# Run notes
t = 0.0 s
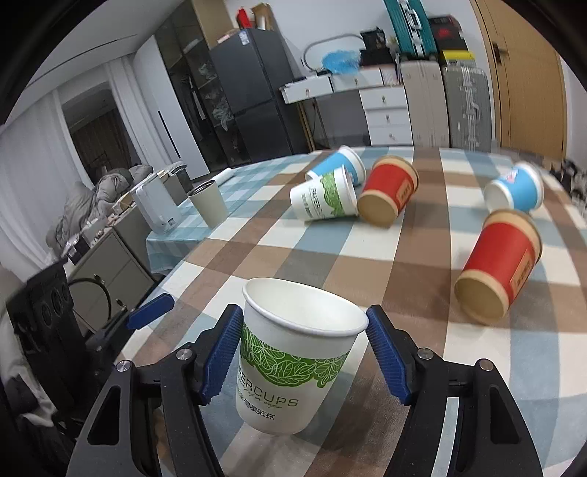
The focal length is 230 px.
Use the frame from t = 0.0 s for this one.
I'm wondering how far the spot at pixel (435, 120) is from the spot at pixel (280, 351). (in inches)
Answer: I get 72.6 inches.
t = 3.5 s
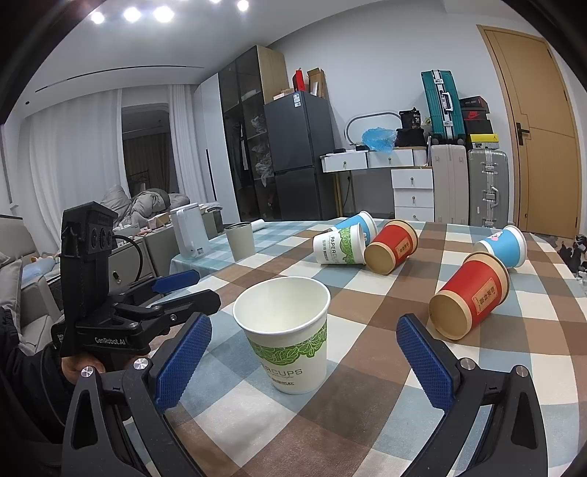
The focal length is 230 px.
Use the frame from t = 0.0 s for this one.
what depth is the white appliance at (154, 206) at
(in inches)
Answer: Looks like 27.2 inches.
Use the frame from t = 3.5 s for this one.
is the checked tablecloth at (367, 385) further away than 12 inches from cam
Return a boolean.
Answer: false
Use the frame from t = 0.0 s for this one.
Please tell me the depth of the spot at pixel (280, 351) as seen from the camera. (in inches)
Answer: It's roughly 3.4 inches from the lens.
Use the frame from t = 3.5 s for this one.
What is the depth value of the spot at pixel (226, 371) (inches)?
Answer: Maybe 7.5 inches.
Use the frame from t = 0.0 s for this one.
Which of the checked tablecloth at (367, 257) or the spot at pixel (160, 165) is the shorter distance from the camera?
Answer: the checked tablecloth at (367, 257)
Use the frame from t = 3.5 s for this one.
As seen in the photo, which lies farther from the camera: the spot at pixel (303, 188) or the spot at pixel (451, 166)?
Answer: I think the spot at pixel (303, 188).
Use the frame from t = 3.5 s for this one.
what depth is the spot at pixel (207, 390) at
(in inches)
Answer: Its depth is about 6.5 inches.
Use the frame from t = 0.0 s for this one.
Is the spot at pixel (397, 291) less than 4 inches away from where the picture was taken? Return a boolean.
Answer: false
